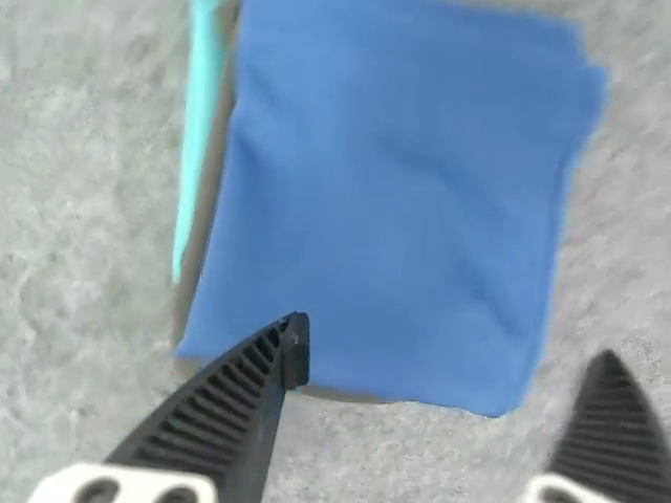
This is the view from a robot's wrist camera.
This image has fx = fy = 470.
What depth does the camera see the blue shirt at (x=398, y=189) at?
Answer:
209 millimeters
how far away is the blue shirt at (x=398, y=189) from point (x=250, y=267)
Answer:
73 millimeters
Pick the nearer of point (x=498, y=213) and point (x=328, y=425).
Answer:
point (x=498, y=213)
